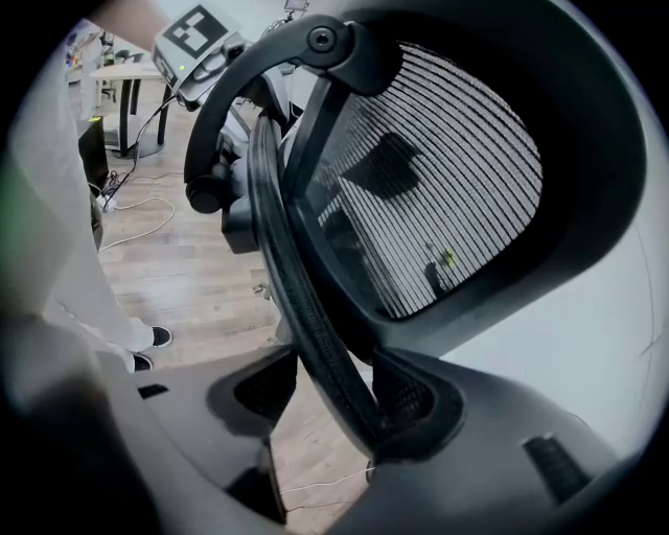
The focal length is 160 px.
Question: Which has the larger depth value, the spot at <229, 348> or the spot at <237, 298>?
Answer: Of the spot at <229, 348> and the spot at <237, 298>, the more distant from the viewpoint is the spot at <237, 298>.

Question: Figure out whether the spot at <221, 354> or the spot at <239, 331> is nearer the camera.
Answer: Of the spot at <239, 331> and the spot at <221, 354>, the shallower in depth is the spot at <221, 354>.

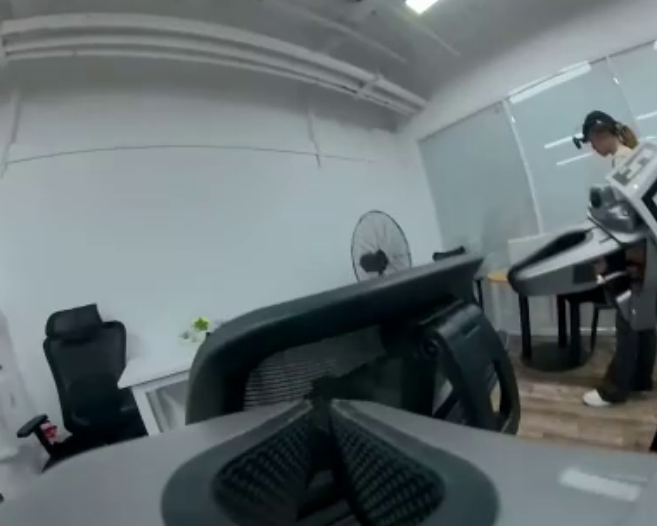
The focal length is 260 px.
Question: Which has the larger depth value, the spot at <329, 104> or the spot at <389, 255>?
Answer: Of the spot at <329, 104> and the spot at <389, 255>, the more distant from the viewpoint is the spot at <329, 104>.

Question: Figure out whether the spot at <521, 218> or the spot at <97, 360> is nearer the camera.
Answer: Of the spot at <97, 360> and the spot at <521, 218>, the shallower in depth is the spot at <97, 360>.

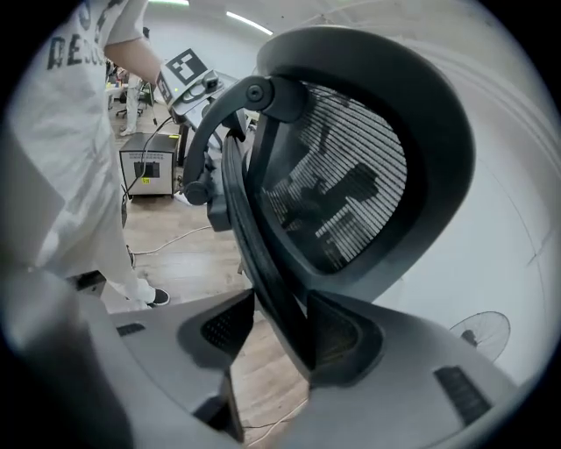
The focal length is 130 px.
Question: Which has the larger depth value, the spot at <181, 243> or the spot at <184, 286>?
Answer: Of the spot at <181, 243> and the spot at <184, 286>, the more distant from the viewpoint is the spot at <181, 243>.

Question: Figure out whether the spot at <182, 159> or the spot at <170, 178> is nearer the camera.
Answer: Of the spot at <170, 178> and the spot at <182, 159>, the shallower in depth is the spot at <170, 178>.

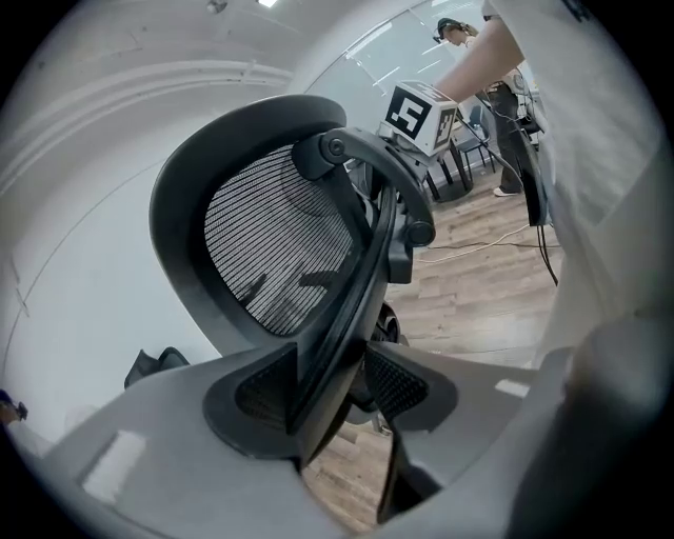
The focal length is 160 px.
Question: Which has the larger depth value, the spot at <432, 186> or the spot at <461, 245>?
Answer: Of the spot at <432, 186> and the spot at <461, 245>, the more distant from the viewpoint is the spot at <432, 186>.

